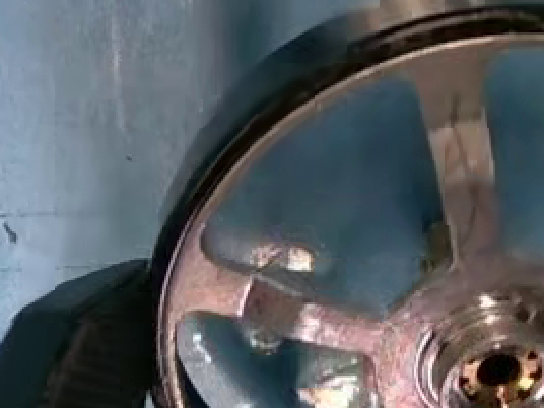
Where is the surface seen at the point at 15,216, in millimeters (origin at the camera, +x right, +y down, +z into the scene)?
(-37, 2, 118)

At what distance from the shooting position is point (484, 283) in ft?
0.291

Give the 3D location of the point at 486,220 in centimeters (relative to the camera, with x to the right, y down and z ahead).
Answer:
(2.3, 0.2, 8.6)

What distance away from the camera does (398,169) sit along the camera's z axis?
0.372 ft

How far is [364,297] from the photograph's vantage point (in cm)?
11.7

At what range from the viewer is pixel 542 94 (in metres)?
0.112

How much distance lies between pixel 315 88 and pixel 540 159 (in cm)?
4.9

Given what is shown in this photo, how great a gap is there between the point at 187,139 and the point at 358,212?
2.6 cm

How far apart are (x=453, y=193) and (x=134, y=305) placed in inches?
1.53

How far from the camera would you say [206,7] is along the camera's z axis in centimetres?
10.9

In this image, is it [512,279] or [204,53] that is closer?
[512,279]

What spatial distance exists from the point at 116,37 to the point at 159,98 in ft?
0.034

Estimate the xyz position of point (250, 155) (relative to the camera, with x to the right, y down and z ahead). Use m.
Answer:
(-0.002, -0.005, 0.084)

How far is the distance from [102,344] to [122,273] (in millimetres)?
17

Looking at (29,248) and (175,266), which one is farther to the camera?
(29,248)

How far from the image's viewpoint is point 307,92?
0.080m

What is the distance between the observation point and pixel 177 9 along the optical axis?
0.360ft

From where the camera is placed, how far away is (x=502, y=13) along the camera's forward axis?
76 millimetres

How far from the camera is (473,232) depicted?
0.284ft

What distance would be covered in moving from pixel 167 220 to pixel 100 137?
1.14 inches

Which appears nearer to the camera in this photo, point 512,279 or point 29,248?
point 512,279
